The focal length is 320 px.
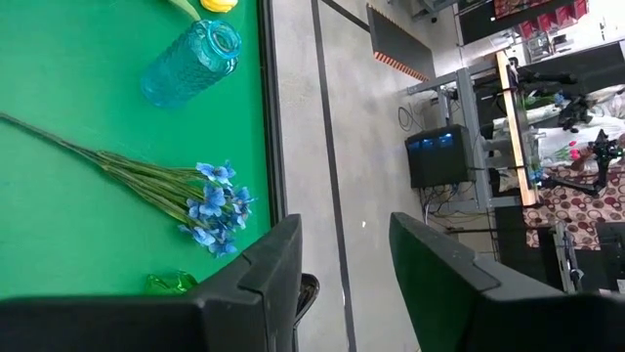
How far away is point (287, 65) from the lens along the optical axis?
182.0 cm

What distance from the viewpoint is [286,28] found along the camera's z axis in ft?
6.101

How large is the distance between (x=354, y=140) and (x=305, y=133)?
517mm

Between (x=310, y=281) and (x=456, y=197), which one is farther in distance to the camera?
(x=456, y=197)

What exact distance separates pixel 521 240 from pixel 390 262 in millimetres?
1289

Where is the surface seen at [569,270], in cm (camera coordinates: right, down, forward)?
(190.9, 70.1, 229.4)

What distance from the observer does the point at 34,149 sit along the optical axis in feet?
0.918

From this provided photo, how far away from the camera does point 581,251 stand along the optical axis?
90.63 inches

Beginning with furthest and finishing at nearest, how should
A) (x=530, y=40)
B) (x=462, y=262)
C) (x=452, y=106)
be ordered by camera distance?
1. (x=530, y=40)
2. (x=452, y=106)
3. (x=462, y=262)

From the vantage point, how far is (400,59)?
300.3 cm

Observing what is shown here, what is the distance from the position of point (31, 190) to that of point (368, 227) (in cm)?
206.1

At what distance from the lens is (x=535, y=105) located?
2769 mm

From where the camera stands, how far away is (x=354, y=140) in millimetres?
2223

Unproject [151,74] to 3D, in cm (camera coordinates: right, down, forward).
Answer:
(-17.1, -10.8, 34.1)

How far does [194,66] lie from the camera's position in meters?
0.296

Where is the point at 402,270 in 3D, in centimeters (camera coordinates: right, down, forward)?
(2.7, 2.8, 9.2)

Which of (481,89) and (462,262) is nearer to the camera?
(462,262)

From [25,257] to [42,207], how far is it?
43 mm

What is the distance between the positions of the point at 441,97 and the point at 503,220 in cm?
127.3

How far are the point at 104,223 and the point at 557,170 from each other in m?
3.164

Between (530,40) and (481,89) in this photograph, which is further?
(530,40)

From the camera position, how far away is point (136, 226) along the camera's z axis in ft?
1.087

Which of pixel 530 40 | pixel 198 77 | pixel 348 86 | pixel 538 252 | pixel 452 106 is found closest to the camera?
pixel 198 77
